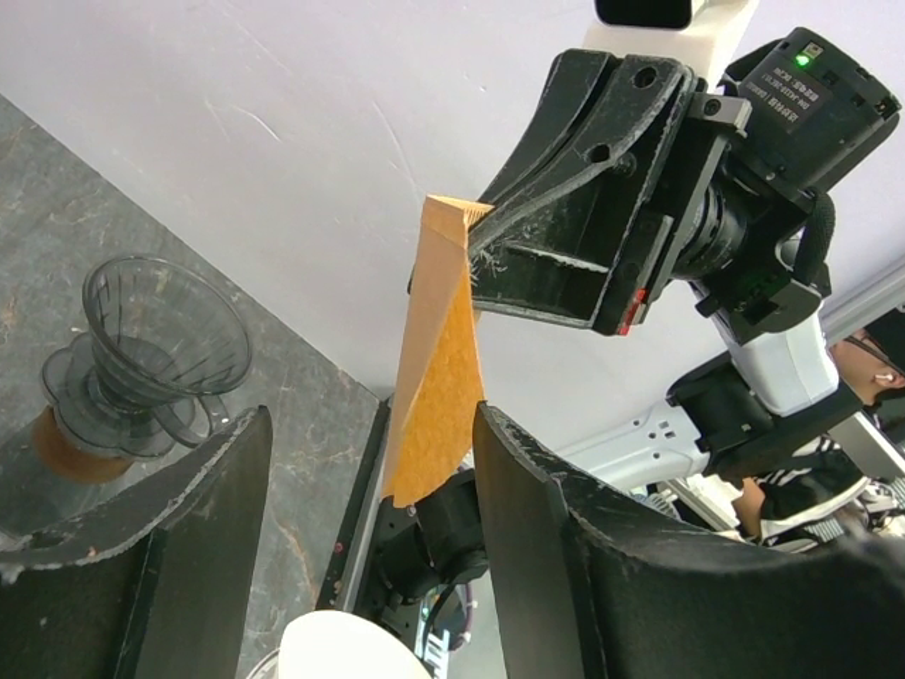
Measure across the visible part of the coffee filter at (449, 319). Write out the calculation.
True span ≈ 10.0 cm
Opposite edges: (423, 496), (468, 201)
Span in pixels = sqrt((468 - 423)^2 + (496 - 201)^2) = 298 px
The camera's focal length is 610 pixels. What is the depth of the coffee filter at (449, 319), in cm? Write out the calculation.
Depth = focal length * true span / span in pixels = 610 * 10.0 / 298 = 20.5 cm
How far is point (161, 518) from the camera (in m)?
0.080
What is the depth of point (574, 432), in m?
0.873
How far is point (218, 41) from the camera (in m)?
0.698
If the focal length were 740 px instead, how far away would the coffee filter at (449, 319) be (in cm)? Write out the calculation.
Depth = focal length * true span / span in pixels = 740 * 10.0 / 298 = 24.8 cm
